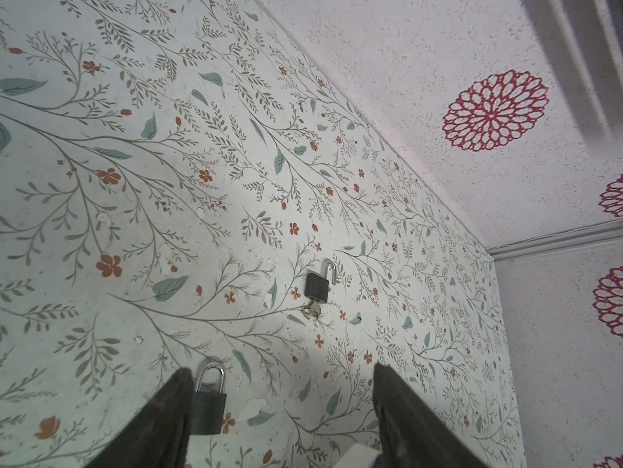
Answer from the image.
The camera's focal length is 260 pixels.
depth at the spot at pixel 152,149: 25.0 cm
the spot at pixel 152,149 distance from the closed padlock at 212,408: 23.5 cm
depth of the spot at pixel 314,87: 47.3 cm
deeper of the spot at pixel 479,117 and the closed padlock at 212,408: the spot at pixel 479,117
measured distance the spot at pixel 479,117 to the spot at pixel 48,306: 73.3 cm
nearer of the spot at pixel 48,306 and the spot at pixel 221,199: the spot at pixel 48,306
